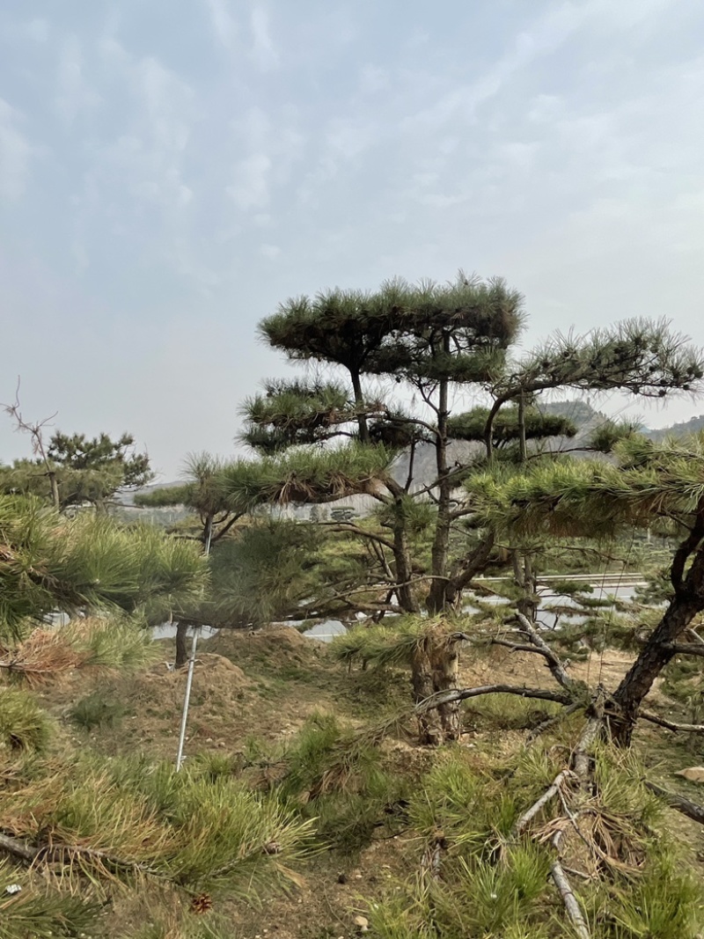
Operator: how long the thin stake seen at <192, 663> in real life
Report lengths in feet. Just the number.
Robot: 6.1
